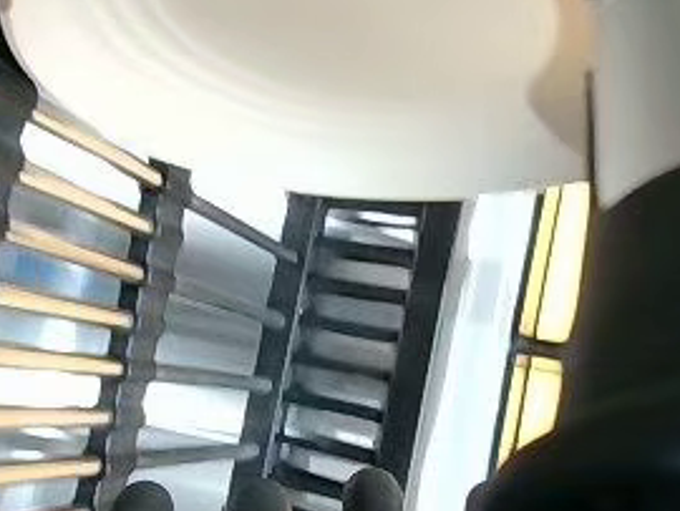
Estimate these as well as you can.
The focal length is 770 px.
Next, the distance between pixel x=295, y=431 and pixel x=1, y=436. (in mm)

160 mm

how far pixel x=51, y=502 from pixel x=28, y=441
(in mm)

23 mm

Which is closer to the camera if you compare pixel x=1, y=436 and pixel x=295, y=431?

pixel x=1, y=436

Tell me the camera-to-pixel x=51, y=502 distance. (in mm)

223 mm

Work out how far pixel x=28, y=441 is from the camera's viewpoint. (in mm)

212 mm

